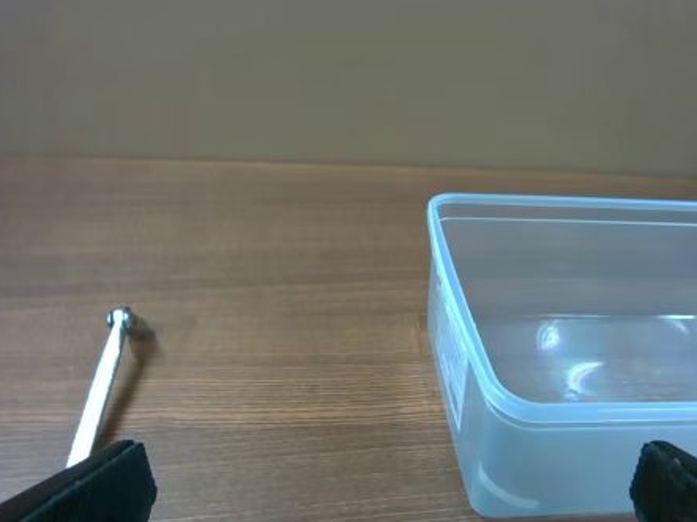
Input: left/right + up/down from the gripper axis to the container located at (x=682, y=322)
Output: right: 8.9 inches; down: 5.2 inches
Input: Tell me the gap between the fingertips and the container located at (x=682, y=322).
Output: 15.0 inches
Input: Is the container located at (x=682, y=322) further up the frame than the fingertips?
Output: yes
